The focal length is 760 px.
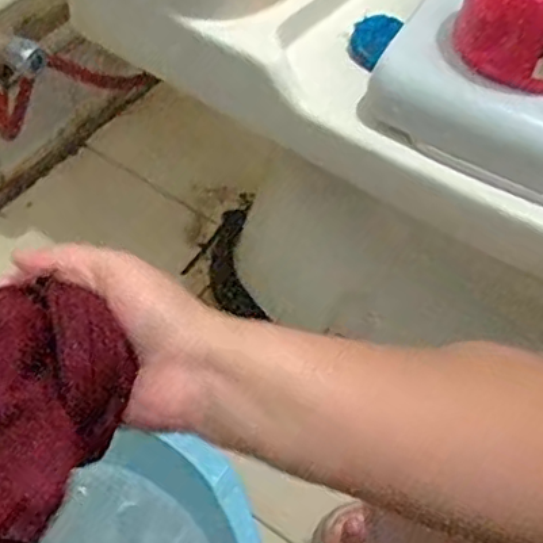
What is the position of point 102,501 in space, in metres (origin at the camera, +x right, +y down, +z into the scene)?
(-0.154, 0.209, 0.682)

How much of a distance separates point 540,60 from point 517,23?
0.033 metres

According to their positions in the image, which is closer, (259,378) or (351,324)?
(259,378)

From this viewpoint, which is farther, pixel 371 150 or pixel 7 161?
pixel 7 161

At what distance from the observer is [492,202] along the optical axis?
537mm

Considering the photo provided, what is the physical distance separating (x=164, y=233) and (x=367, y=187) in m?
0.509

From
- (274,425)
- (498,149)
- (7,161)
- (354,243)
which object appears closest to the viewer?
(274,425)

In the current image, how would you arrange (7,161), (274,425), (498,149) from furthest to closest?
(7,161) > (498,149) > (274,425)

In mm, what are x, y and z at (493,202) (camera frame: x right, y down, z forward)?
(154, -48, 537)

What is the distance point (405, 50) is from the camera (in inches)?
21.32

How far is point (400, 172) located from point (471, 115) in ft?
0.212

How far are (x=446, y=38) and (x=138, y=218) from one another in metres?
0.597

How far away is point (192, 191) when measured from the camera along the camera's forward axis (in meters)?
1.020

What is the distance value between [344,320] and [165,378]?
495 millimetres

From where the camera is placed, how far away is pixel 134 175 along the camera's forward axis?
40.36 inches

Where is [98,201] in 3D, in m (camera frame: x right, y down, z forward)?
(-0.240, -0.098, 1.032)

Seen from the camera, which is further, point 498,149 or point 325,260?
point 325,260

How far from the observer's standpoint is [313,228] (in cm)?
88.3

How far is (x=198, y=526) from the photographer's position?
0.694 m

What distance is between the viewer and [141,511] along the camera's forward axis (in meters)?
0.684

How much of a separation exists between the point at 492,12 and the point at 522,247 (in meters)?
0.165

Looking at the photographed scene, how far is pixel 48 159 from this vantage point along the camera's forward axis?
1004 mm

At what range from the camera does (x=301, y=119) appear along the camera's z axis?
583 mm
